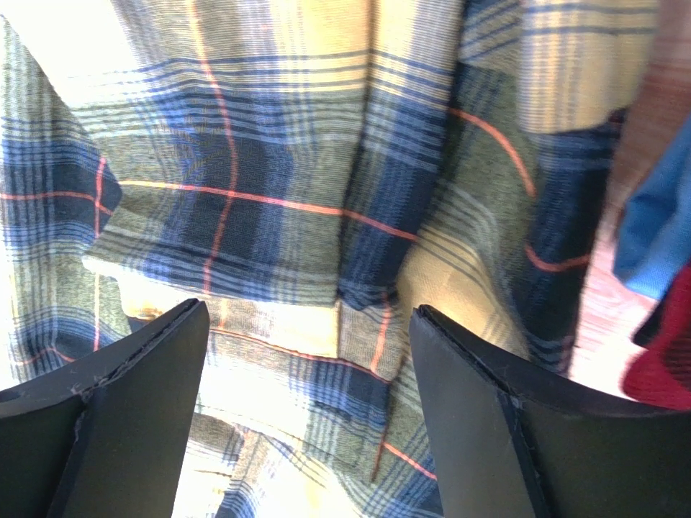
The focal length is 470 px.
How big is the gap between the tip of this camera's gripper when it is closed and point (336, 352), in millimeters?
56

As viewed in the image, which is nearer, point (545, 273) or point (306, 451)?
point (545, 273)

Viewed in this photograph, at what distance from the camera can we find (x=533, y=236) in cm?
11.2

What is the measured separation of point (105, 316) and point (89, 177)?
79 mm

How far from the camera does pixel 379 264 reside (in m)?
0.171

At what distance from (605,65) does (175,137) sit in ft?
0.440

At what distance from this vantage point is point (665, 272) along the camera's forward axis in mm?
125

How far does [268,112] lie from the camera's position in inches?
6.06

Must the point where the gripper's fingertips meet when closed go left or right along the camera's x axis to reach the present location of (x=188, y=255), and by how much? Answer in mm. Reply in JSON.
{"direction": "left", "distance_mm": 50}

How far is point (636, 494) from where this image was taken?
2.06 inches

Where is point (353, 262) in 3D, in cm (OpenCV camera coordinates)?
(0.2, 0.1, 17.2)

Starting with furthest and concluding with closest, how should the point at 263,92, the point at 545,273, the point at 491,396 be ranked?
the point at 263,92 → the point at 545,273 → the point at 491,396

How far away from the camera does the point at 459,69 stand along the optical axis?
13.3 centimetres

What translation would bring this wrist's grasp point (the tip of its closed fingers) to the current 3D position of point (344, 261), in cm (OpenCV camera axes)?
(1.2, -1.6, 2.4)

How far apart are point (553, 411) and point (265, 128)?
5.05 inches

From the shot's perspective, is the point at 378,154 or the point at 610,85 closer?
the point at 610,85

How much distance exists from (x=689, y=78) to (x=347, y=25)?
0.092 meters

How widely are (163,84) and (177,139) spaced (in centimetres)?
2.1

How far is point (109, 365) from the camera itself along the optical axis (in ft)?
0.285

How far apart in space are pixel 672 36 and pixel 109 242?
0.652 ft

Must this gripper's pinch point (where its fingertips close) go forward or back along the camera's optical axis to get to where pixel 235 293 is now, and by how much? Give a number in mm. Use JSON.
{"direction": "forward", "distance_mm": 33}

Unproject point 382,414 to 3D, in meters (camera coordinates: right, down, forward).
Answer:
(0.016, 0.067, 0.202)

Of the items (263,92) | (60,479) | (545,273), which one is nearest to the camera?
(60,479)

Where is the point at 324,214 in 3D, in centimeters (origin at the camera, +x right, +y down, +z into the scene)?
(-0.8, -1.6, 16.9)

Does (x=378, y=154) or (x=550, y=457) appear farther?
(x=378, y=154)

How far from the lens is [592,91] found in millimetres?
95

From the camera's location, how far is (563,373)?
125 millimetres
